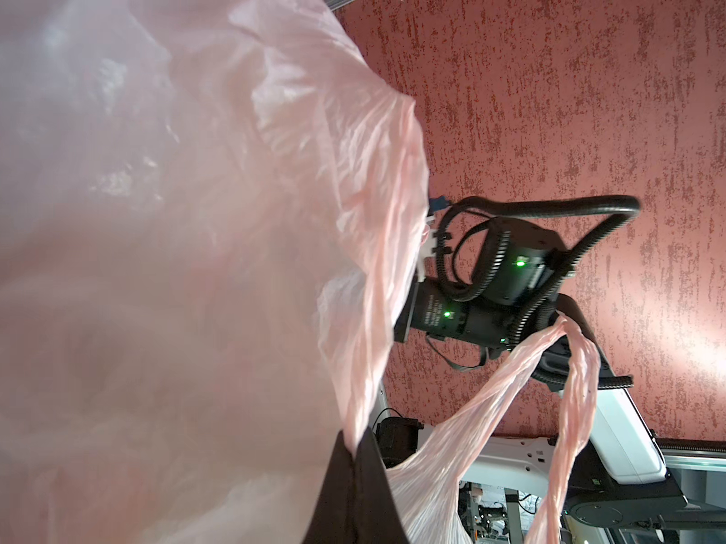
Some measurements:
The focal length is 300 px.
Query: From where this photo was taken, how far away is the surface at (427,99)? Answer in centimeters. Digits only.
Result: 64.0
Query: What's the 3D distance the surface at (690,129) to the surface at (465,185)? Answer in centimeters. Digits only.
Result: 37.4
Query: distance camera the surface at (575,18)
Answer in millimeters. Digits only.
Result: 547
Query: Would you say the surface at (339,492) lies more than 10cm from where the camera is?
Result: no
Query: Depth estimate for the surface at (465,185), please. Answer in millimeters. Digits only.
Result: 666
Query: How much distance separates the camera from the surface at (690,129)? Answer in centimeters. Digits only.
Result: 54.7
